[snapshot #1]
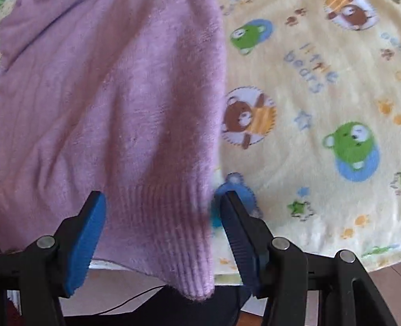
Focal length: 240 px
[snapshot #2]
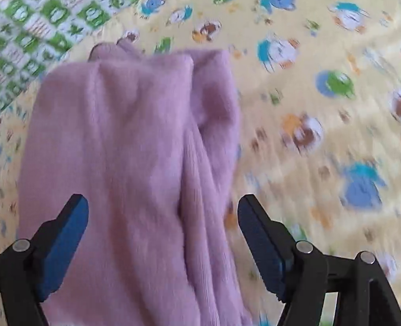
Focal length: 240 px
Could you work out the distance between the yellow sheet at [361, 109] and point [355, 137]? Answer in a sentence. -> It's about 2.2 cm.
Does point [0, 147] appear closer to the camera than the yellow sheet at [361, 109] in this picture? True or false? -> False
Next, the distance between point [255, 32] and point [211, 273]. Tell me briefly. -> Around 19.3 cm, point to point.
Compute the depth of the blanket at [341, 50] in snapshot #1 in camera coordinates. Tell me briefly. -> 11.2 cm, roughly.
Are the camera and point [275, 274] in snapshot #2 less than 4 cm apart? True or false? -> False
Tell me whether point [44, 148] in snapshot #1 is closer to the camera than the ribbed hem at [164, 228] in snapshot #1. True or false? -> False
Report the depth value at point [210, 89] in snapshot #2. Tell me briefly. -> About 18.8 cm.
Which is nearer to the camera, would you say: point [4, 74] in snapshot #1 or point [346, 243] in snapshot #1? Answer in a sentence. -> That's point [346, 243] in snapshot #1.
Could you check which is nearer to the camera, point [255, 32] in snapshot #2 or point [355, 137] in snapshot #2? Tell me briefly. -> Point [355, 137] in snapshot #2, by the look of it.
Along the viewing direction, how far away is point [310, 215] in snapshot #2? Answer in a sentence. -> It's 15.4 cm away.
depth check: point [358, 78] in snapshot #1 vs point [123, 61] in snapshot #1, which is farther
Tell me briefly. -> Point [123, 61] in snapshot #1, by depth.
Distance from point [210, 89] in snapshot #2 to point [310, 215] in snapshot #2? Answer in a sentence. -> It comes to 12.3 cm.
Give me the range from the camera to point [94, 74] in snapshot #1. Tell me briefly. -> About 20.3 cm from the camera.
